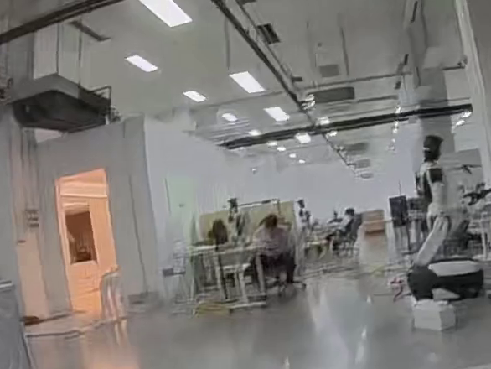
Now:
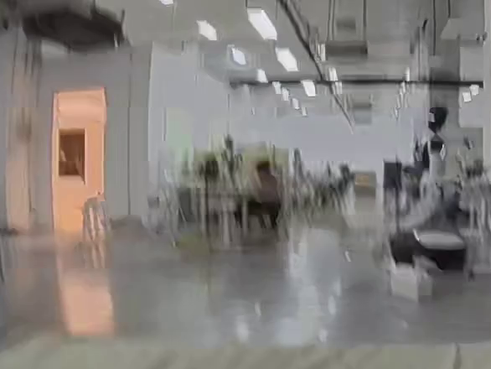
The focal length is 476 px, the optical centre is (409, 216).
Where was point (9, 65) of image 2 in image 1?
[6, 154]
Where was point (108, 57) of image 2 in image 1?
[101, 134]
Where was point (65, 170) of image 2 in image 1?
[76, 252]
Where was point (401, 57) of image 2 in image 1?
[388, 93]
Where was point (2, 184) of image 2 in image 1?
[16, 274]
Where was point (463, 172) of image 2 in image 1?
[467, 197]
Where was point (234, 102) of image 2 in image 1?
[232, 163]
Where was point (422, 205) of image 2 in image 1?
[433, 236]
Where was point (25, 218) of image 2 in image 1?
[43, 305]
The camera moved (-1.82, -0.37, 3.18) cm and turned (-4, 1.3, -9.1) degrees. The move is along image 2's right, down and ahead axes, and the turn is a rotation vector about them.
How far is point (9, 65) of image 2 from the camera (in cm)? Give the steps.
In image 1: (6, 154)
Lens distortion: too large to triangulate
Depth ≈ 538.3 cm
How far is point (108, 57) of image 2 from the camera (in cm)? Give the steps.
In image 1: (101, 134)
Lens distortion: too large to triangulate
Depth ≈ 625.9 cm
